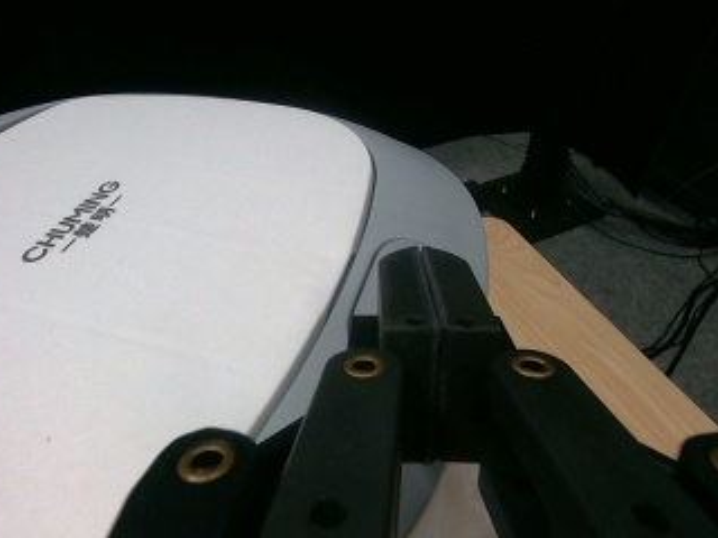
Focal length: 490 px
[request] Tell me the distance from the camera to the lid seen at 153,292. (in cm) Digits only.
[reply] 10
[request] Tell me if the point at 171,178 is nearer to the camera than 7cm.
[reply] No.
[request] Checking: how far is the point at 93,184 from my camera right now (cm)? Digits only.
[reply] 16
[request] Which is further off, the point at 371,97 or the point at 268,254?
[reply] point at 371,97
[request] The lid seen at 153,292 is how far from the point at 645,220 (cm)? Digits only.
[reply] 154
